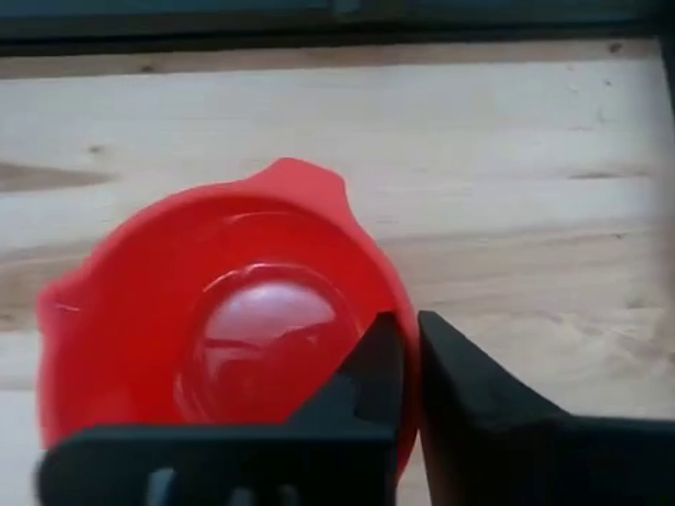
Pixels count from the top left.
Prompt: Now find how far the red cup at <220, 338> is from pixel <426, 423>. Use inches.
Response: Around 2.6 in.

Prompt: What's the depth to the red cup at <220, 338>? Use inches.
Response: Around 4.9 in.

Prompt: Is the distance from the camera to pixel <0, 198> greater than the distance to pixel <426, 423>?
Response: Yep.

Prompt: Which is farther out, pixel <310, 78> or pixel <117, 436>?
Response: Pixel <310, 78>.

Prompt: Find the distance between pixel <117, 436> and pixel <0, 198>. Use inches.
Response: Around 6.0 in.

